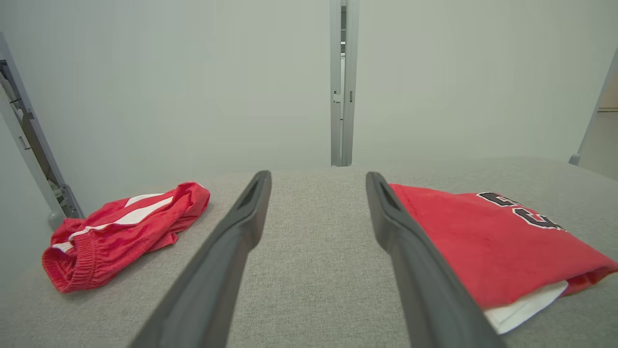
Q: How much extra depth does the spot at pixel (546, 138) have over the spot at pixel (103, 309) in centimetres? Digits only.
A: 63.3
Q: Which of these is closer to the viewer: the spot at pixel (191, 165) or the spot at pixel (124, 211)?
A: spot at pixel (124, 211)
Q: Which sits closer to the camera, the spot at pixel (209, 106) or the spot at pixel (490, 154), in this frame?
A: spot at pixel (209, 106)
Q: is the camera less than 200 centimeters away from the spot at pixel (523, 99)
A: yes
Q: Estimate the real-world distance between the spot at pixel (191, 165) and the spot at pixel (546, 138). (Unit: centimetres) Digits only.
A: 134.4
